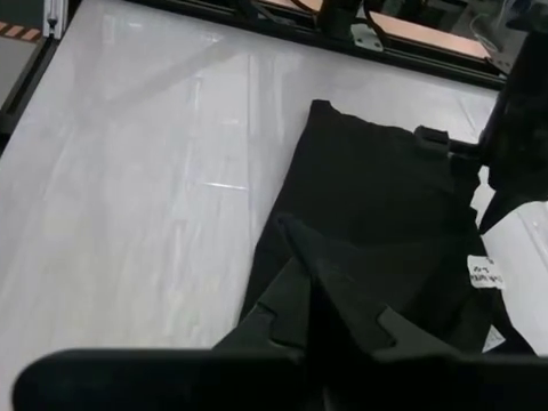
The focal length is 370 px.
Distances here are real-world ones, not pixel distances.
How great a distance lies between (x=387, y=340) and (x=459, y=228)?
380mm

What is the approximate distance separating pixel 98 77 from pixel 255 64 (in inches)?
7.84

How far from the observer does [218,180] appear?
0.366 m

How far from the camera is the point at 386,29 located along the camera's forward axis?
647 mm

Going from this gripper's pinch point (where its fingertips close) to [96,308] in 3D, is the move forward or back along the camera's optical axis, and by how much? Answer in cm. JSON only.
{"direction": "forward", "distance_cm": 15.8}

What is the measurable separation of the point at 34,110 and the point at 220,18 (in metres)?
0.297

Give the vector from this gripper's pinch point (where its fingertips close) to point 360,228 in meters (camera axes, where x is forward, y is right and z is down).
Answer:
(0.261, 0.075, 0.004)

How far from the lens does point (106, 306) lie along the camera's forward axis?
10.61 inches

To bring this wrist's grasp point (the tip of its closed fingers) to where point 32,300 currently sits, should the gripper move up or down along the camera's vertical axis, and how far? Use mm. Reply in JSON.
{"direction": "down", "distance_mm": 48}

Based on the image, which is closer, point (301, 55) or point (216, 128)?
point (216, 128)

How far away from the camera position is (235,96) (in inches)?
17.75

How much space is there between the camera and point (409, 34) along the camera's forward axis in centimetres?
66.4

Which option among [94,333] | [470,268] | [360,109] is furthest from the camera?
[360,109]

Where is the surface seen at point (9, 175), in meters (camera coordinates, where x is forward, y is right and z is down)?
(0.309, -0.221, -0.025)

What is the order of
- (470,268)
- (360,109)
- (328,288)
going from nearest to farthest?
1. (328,288)
2. (470,268)
3. (360,109)

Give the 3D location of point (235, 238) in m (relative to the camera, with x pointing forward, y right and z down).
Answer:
(0.332, -0.034, 0.029)

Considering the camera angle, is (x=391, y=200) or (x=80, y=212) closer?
(x=80, y=212)

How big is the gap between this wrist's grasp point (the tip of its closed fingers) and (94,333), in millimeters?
213

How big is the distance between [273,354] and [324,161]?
15.28 inches

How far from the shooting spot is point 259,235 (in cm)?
34.1

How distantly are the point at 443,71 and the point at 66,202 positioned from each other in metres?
0.608

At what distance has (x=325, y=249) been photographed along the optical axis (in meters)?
0.347

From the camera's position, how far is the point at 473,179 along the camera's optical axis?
384 mm

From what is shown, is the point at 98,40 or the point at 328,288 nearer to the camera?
the point at 328,288

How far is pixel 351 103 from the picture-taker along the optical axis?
1.679 ft

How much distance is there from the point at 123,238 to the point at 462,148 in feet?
1.088

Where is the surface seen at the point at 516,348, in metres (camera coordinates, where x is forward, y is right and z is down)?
(0.339, 0.226, 0.134)
